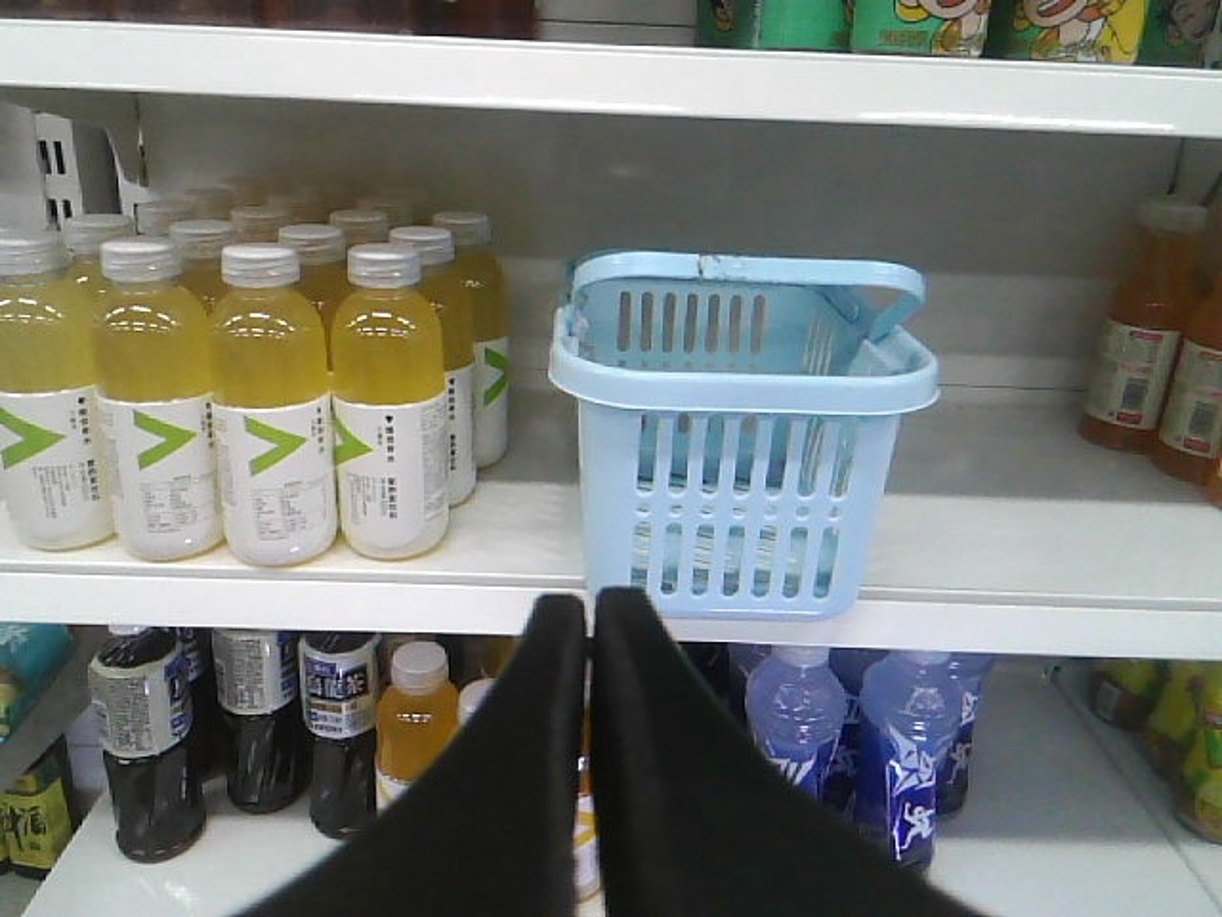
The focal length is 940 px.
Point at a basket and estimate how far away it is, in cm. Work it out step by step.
Position in the image: (736, 497)
Edges: (733, 618), (748, 256)
Span in pixels = sqrt((748 - 733)^2 + (618 - 256)^2) = 362 px
Actual span ≈ 19.8 cm
Depth = focal length * actual span / span in pixels = 940 * 19.8 / 362 = 51.4 cm
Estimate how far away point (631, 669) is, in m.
0.094
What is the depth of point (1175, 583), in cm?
58.6
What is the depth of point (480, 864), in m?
0.063
